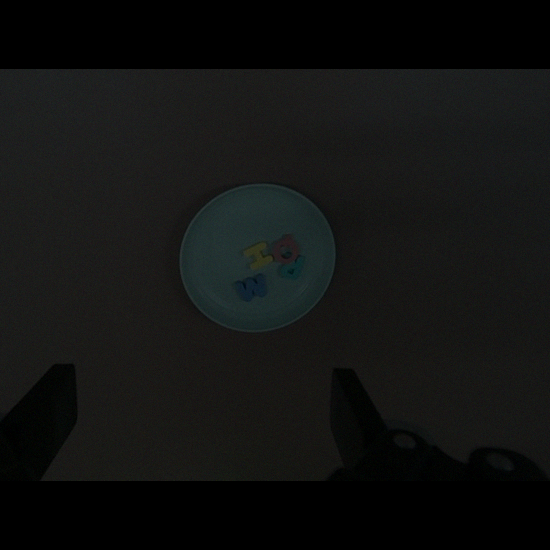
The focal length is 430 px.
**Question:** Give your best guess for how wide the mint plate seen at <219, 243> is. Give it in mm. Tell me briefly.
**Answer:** Width-wise, the mint plate seen at <219, 243> comes in at 201 millimeters.

